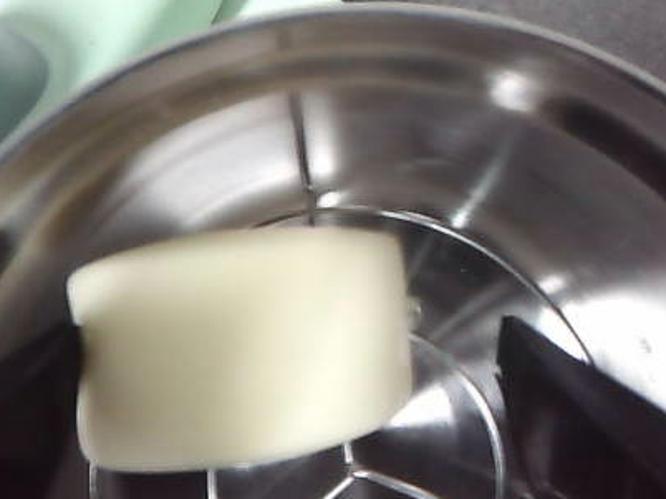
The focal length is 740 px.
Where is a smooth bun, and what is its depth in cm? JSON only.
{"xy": [244, 368], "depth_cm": 11.6}
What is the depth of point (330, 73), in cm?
11.9
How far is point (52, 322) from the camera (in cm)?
13.1
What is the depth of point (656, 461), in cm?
7.9
